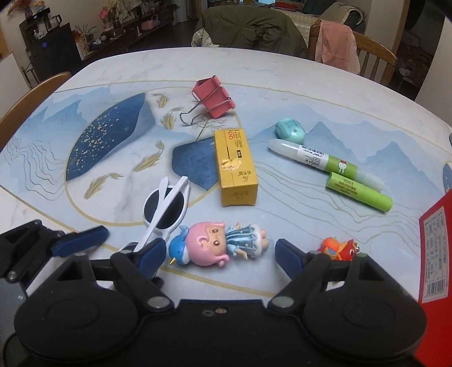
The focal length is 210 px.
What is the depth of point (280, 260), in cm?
12.9
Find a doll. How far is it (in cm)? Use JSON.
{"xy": [206, 244], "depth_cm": 14.7}
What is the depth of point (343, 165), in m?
0.195
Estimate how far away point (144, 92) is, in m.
0.318
